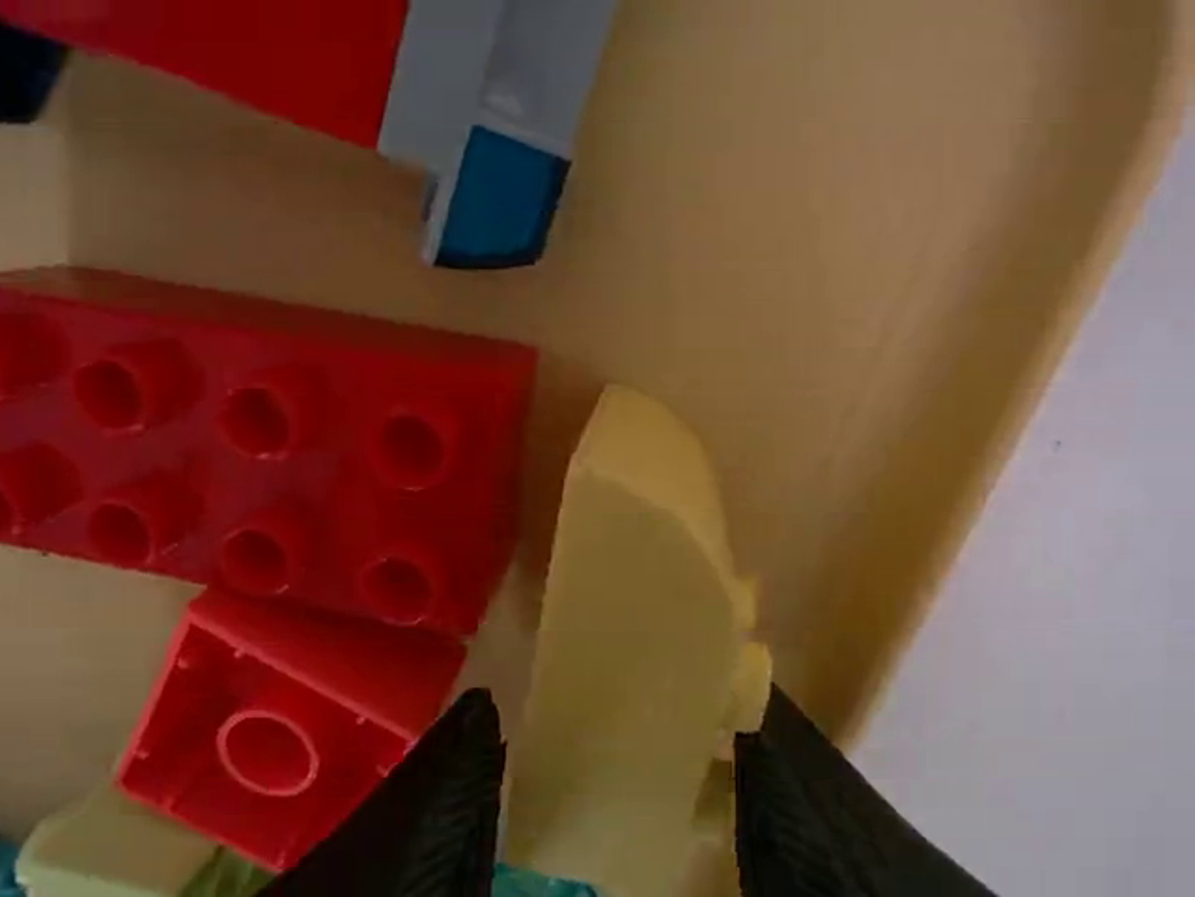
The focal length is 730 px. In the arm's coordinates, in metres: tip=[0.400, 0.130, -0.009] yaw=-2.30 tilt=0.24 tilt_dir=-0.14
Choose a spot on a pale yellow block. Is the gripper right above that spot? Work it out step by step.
Pale yellow block: at (635, 636)
Where the gripper would land: (617, 720)
Error right in the picture: about 0.004 m
Error up in the picture: about 0.021 m
Picture right, in the arm's axes = (cos(yaw), sin(yaw)) = (cos(-2.30), sin(-2.30)) = (-0.666, -0.746)
Picture up, in the arm's axes = (-sin(yaw), cos(yaw)) = (0.746, -0.666)
Move = error right * picture right + error up * picture up = 0.004 * (-0.666, -0.746) + 0.021 * (0.746, -0.666) = (0.013, -0.017) m
New position = tip + move = (0.400, 0.130) + (0.013, -0.017) = (0.413, 0.113) m
Length of the move = sqrt(0.013^2 + (-0.017)^2) = 0.021 m
Lined up (within 0.02 m)? 0.021 >= 0.02, so no
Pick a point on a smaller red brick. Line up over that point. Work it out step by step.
Smaller red brick: at (282, 737)
Where the gripper would land: (617, 720)
Error right in the picture: about -0.042 m
Error up in the picture: about -0.001 m
Picture right, in the arm's axes = (cos(yaw), sin(yaw)) = (cos(-2.30), sin(-2.30)) = (-0.666, -0.746)
Picture up, in the arm's axes = (-sin(yaw), cos(yaw)) = (0.746, -0.666)
Move = error right * picture right + error up * picture up = -0.042 * (-0.666, -0.746) + (-0.001) * (0.746, -0.666) = (0.027, 0.032) m
New position = tip + move = (0.400, 0.130) + (0.027, 0.032) = (0.427, 0.162) m
Length of the move = sqrt(0.027^2 + 0.032^2) = 0.042 m
Lined up already (within 0.02 m)? 0.042 >= 0.02, so no
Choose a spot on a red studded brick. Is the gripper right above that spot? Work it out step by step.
Red studded brick: at (264, 449)
Where the gripper would land: (617, 720)
Error right in the picture: about -0.037 m
Error up in the picture: about 0.038 m
Picture right, in the arm's axes = (cos(yaw), sin(yaw)) = (cos(-2.30), sin(-2.30)) = (-0.666, -0.746)
Picture up, in the arm's axes = (-sin(yaw), cos(yaw)) = (0.746, -0.666)
Move = error right * picture right + error up * picture up = -0.037 * (-0.666, -0.746) + 0.038 * (0.746, -0.666) = (0.053, 0.002) m
New position = tip + move = (0.400, 0.130) + (0.053, 0.002) = (0.453, 0.132) m
Length of the move = sqrt(0.053^2 + 0.002^2) = 0.053 m
Lined up (within 0.02 m)? 0.053 >= 0.02, so no
